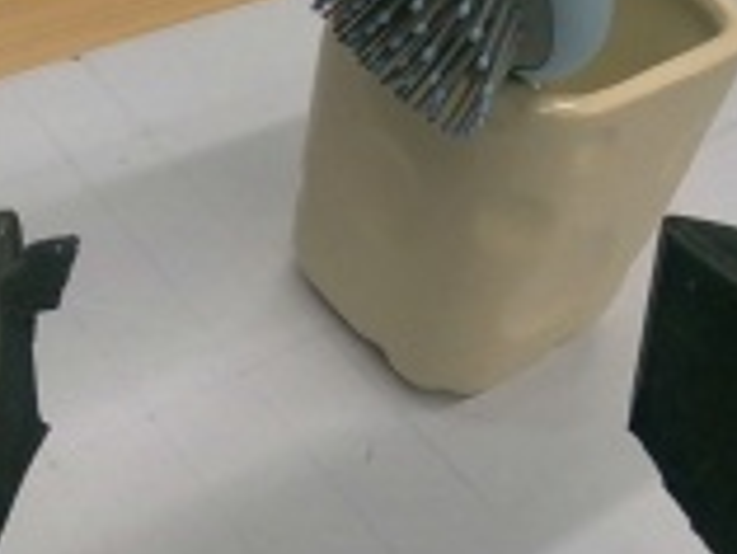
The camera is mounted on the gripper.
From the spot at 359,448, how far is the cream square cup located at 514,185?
9.0 centimetres

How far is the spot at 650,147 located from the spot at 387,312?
8.1 centimetres

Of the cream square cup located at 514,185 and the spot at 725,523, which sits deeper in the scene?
the cream square cup located at 514,185

